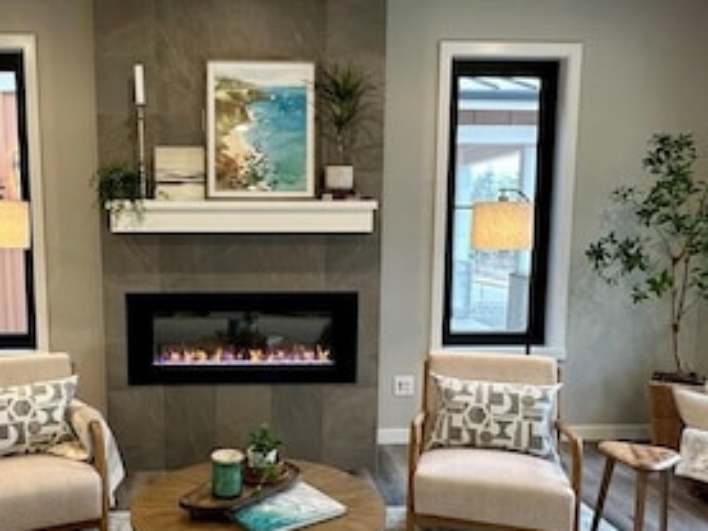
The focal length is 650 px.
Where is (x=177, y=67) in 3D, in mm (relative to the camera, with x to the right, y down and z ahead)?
(-980, -1059, 3512)

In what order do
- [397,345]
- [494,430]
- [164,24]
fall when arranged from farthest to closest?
[397,345]
[164,24]
[494,430]

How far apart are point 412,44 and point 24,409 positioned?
298cm

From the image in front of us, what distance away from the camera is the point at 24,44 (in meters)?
3.64

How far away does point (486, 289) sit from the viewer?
14.4ft

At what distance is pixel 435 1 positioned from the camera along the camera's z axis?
13.4 ft

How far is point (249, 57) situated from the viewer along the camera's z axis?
3.57 meters

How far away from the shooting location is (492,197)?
4.32 metres

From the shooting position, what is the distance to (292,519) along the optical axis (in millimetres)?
2012

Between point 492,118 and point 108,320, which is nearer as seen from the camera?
point 108,320

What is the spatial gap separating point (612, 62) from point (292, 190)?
2.15 meters

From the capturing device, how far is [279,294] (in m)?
3.69

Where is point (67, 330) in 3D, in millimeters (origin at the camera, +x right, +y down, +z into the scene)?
(-1773, 404, 3772)

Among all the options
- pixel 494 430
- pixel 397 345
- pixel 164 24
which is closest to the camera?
pixel 494 430

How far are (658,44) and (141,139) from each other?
3135mm

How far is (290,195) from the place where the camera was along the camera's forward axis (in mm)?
3562

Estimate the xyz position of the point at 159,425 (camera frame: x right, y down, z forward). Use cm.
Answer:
(-113, 92, 355)

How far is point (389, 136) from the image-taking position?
4092 mm

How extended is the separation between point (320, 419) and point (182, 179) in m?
1.56

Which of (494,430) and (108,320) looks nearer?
(494,430)

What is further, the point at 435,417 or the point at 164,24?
the point at 164,24

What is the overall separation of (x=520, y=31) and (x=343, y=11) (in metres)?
1.16

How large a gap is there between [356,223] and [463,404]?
1171 millimetres
